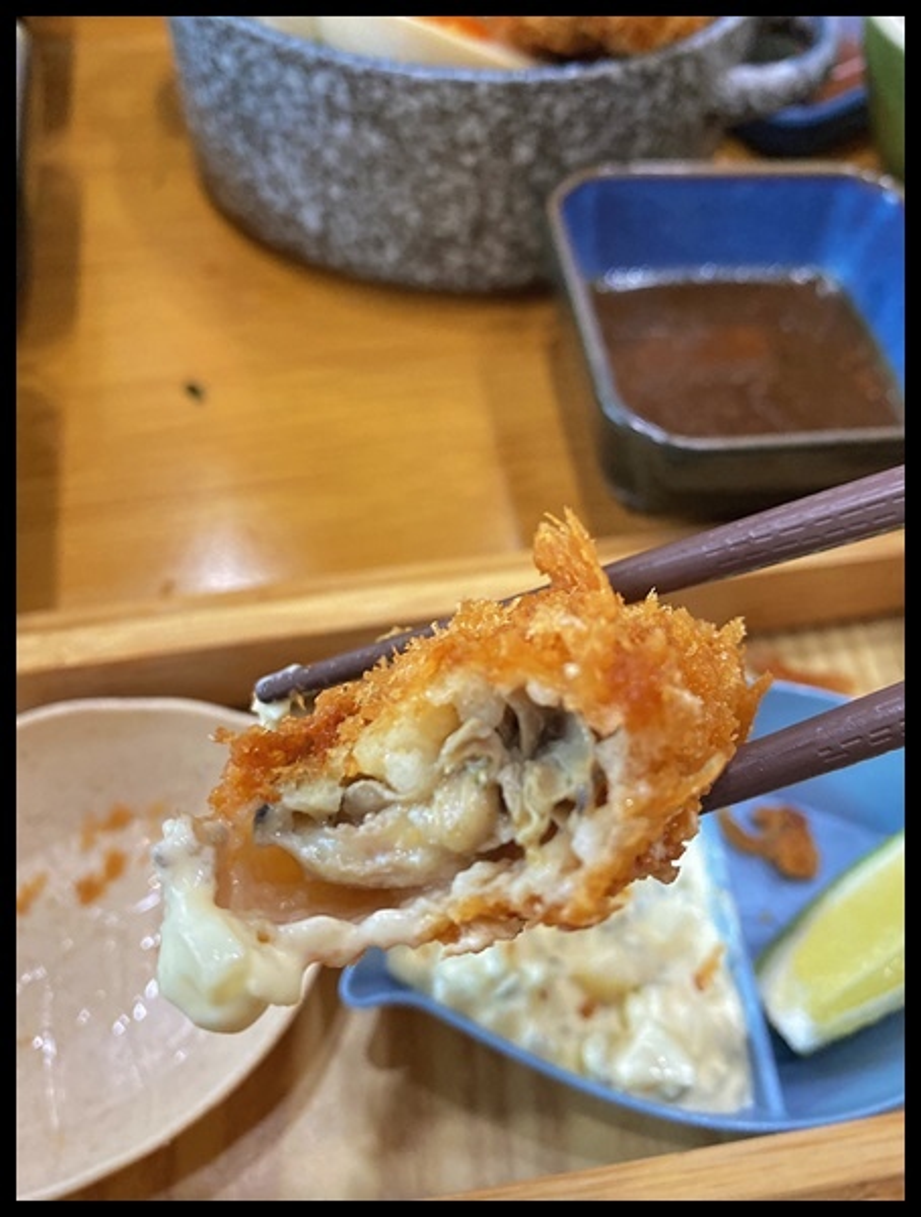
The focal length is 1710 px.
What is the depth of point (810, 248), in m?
0.397
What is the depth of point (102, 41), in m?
0.463
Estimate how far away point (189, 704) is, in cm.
29.7
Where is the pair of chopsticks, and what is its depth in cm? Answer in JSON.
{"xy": [698, 568], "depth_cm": 23.8}
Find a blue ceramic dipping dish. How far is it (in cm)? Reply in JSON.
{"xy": [711, 252], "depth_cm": 39.8}
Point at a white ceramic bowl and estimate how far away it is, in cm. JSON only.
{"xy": [106, 942], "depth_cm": 28.9}
